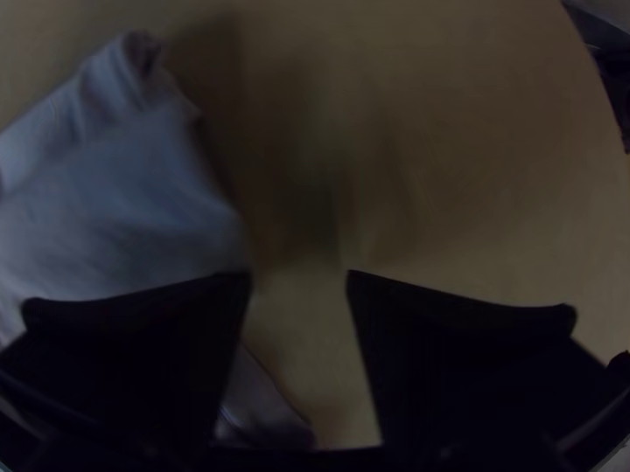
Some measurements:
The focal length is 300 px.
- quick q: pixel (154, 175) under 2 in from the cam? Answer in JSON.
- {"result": false}
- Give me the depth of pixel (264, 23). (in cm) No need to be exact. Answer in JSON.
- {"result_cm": 12}
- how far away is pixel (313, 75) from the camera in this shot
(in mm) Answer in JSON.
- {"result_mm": 124}
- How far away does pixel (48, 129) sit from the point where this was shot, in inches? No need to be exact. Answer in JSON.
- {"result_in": 4}
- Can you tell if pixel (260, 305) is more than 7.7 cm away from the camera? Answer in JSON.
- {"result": true}
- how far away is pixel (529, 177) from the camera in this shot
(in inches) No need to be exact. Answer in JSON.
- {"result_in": 5}
